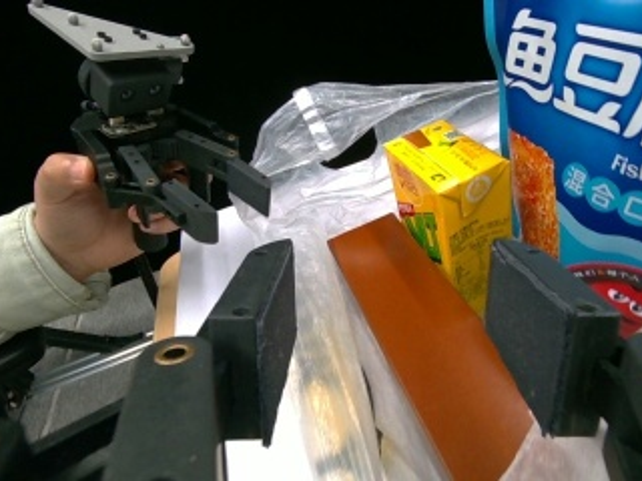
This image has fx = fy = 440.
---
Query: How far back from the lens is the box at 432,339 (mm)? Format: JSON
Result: {"answer_mm": 200}
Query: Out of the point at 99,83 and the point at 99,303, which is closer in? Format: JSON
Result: {"answer": "point at 99,83"}
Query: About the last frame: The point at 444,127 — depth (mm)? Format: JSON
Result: {"answer_mm": 239}
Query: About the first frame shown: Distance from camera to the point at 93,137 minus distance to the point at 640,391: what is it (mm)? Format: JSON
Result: {"answer_mm": 230}
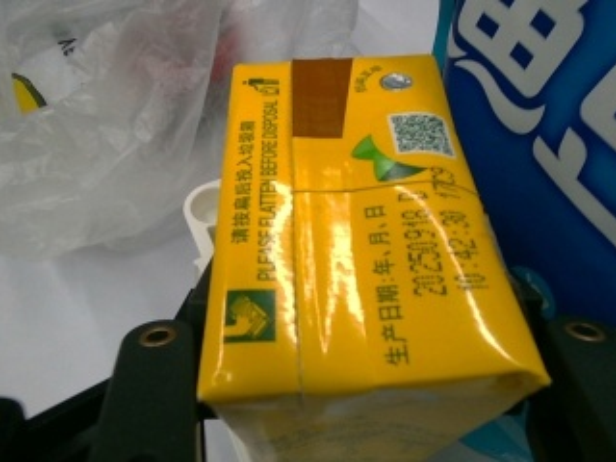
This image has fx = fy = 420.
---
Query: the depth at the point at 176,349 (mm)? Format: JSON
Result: {"answer_mm": 69}
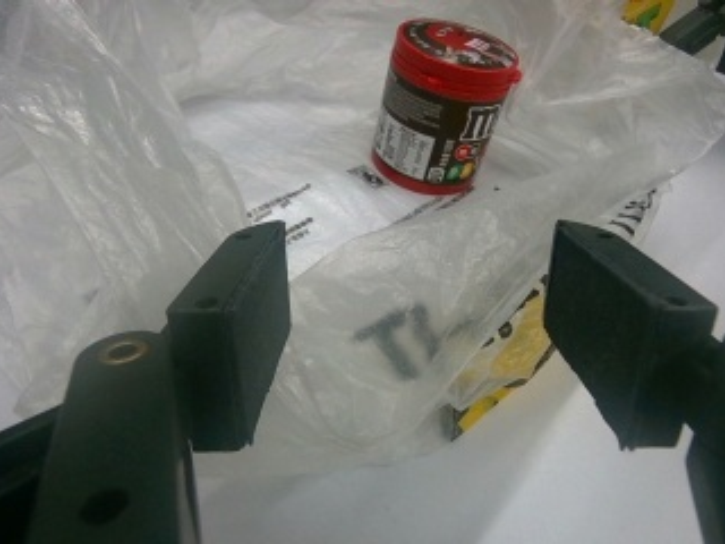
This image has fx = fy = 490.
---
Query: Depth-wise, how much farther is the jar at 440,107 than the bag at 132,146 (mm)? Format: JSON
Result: {"answer_mm": 137}
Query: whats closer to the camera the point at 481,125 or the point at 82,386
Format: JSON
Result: {"answer": "point at 82,386"}
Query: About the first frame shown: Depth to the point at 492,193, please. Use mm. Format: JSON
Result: {"answer_mm": 209}
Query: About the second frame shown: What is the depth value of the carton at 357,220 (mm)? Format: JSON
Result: {"answer_mm": 76}
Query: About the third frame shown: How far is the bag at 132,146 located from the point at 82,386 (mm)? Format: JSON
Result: {"answer_mm": 55}
